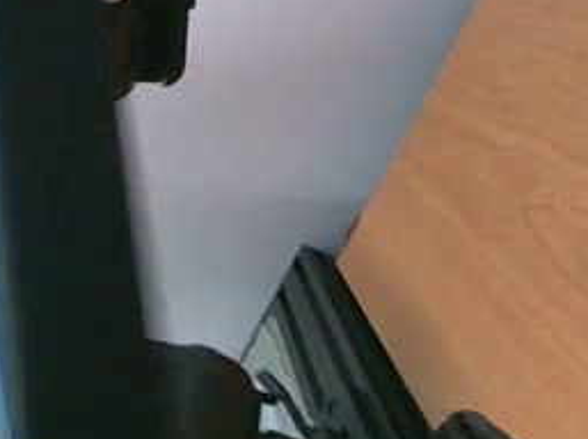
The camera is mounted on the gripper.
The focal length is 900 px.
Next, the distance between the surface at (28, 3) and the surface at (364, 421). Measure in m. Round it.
0.49 m
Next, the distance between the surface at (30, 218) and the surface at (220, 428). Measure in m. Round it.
0.39 m
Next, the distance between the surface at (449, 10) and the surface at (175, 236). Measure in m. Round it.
0.29 m
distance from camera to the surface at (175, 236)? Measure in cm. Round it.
76 cm
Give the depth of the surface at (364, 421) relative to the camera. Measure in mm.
533 mm
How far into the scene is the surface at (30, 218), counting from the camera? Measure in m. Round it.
0.07 m
